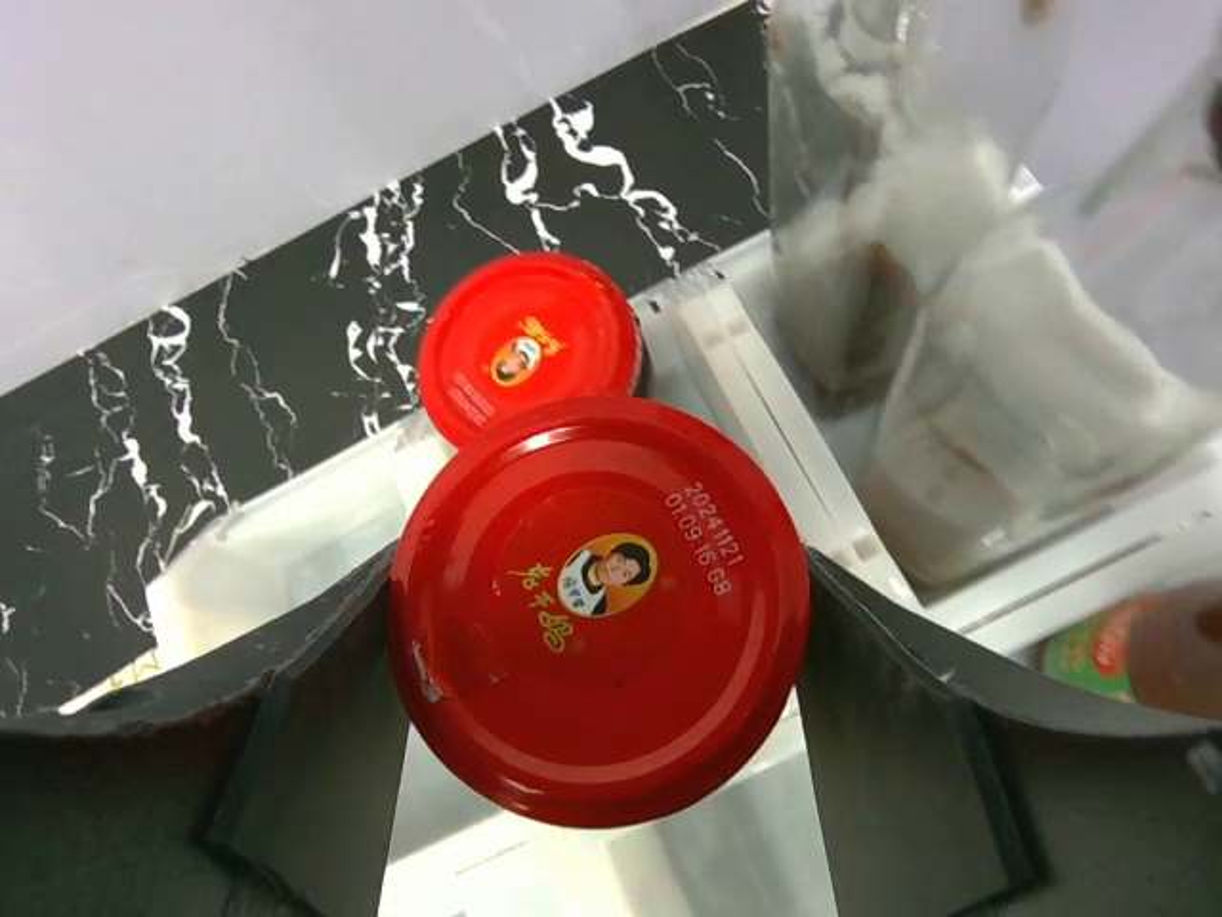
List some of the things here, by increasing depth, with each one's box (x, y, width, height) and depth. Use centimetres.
clear plastic container: [855, 61, 367, 524]; 12.7 cm
clear plastic container: [769, 0, 304, 409]; 15.9 cm

